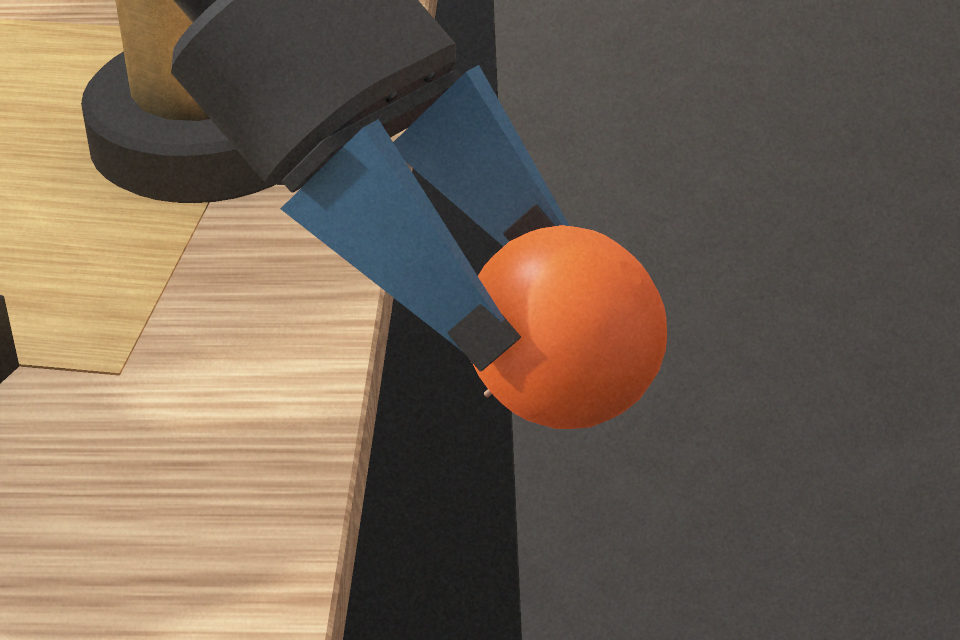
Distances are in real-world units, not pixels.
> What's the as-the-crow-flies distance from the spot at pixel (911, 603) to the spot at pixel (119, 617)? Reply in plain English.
It comes to 140.1cm.
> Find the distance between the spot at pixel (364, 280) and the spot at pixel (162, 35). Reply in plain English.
They're about 15.9cm apart.
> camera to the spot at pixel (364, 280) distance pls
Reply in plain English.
Roughly 102.6cm.
